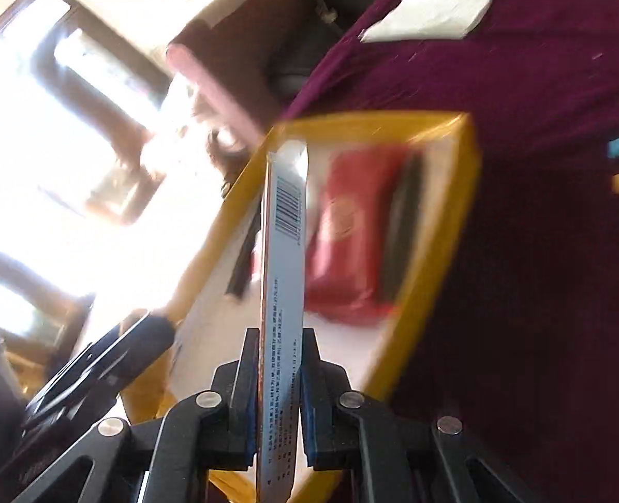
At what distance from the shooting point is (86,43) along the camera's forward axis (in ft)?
6.44

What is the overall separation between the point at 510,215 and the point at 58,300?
123.32 inches

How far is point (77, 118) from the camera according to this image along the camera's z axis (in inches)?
84.93

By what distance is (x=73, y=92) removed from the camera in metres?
2.04

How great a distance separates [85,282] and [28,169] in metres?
1.22

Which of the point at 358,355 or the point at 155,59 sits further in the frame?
the point at 155,59

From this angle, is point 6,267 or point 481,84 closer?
point 481,84

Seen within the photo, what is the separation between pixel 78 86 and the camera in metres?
2.06

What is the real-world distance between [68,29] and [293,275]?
11.431 ft

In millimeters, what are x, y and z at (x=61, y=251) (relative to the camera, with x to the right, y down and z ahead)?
(-2243, -14, 2258)

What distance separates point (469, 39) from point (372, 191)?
282 mm

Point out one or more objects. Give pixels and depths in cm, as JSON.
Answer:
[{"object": "long white box", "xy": [285, 240], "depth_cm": 9.8}]

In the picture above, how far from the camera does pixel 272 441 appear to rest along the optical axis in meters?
0.08

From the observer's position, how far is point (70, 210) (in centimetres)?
226.3

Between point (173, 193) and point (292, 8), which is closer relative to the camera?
point (292, 8)

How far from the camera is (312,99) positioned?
38.8 centimetres

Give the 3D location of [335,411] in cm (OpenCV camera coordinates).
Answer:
(0.8, 4.4, 8.0)

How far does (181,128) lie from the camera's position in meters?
1.83
